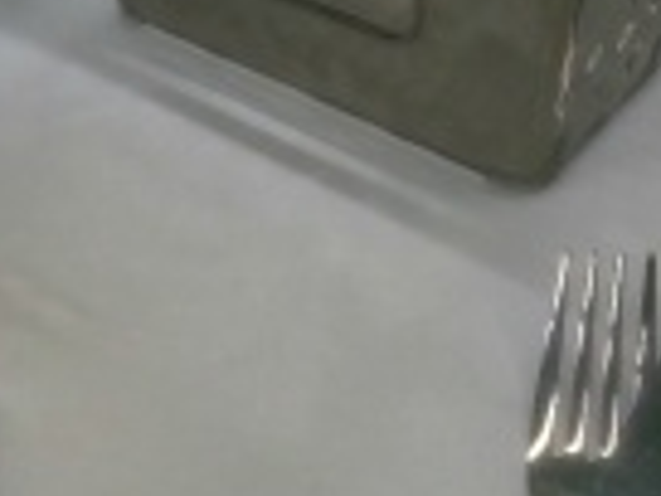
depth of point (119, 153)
About 28.5 cm.

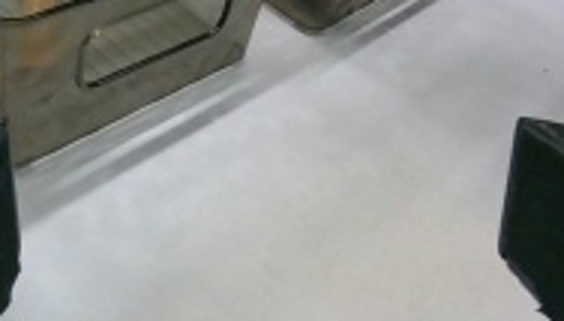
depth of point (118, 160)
About 27.2 cm.

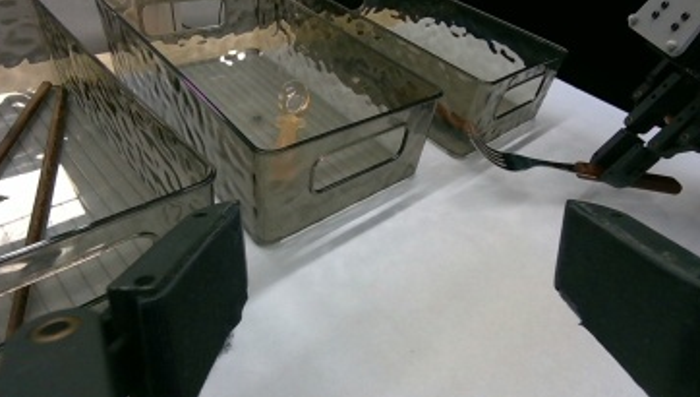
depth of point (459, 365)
About 22.8 cm.

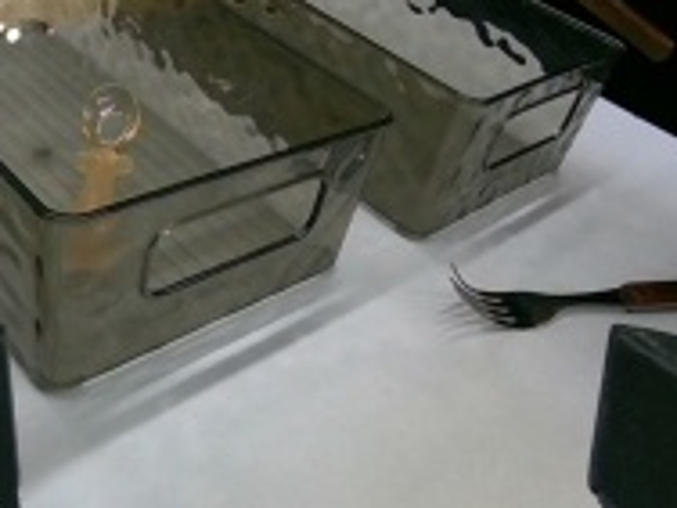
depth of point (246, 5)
About 40.3 cm.

